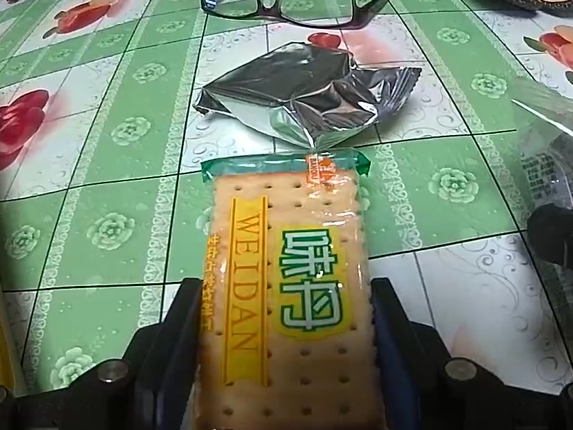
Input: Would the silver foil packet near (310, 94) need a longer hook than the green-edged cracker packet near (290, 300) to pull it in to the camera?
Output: yes
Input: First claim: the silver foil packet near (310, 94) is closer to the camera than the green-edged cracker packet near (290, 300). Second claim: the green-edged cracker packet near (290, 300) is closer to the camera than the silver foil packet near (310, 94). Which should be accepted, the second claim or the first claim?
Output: the second claim
